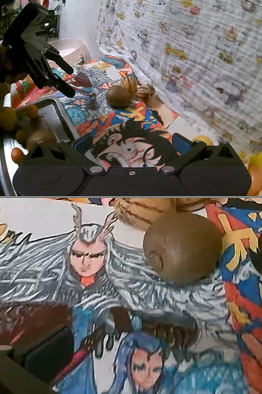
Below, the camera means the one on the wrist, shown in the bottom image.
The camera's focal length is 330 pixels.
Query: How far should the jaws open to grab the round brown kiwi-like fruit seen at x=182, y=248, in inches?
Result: 2.4 inches
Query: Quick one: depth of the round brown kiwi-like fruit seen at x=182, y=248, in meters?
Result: 0.242 meters
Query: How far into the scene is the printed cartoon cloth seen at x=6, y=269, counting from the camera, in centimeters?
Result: 23.9 centimeters
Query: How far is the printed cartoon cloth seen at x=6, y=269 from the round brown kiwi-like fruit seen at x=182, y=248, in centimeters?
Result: 14.1 centimeters
